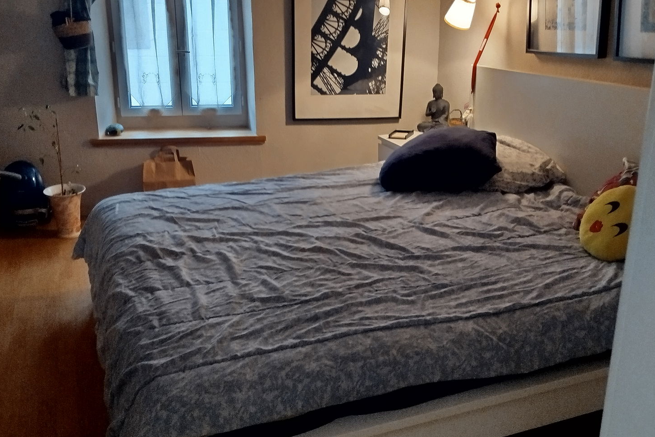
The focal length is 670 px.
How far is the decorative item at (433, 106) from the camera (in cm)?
407.9
